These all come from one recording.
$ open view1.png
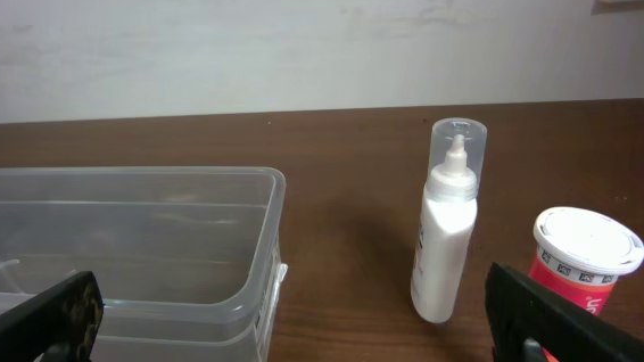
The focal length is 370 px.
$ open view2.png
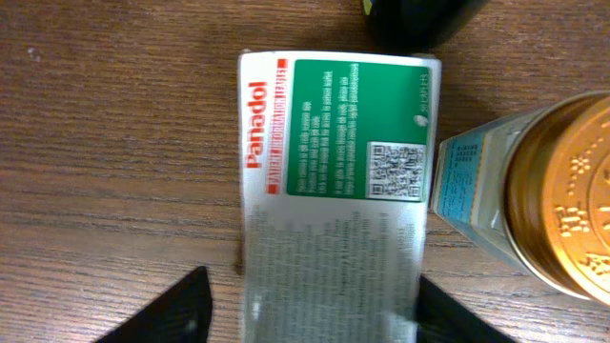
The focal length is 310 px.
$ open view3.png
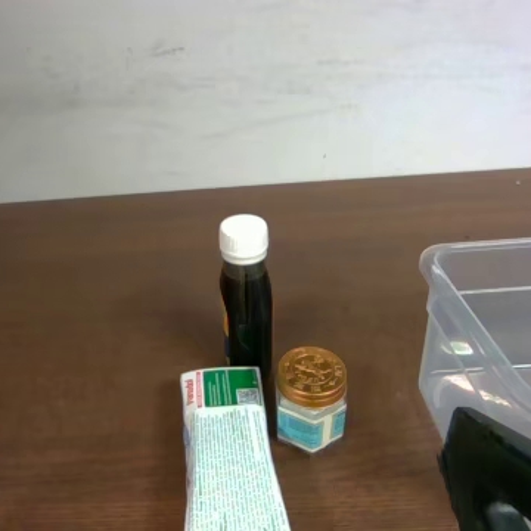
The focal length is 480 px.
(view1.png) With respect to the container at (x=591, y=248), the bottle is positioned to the left in the frame.
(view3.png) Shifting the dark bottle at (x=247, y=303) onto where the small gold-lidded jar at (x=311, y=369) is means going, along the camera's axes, 35 millimetres to the right, 35 millimetres down and 31 millimetres back.
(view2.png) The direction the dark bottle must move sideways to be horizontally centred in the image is left.
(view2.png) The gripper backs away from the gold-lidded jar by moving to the left.
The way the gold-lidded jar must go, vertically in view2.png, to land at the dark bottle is up.
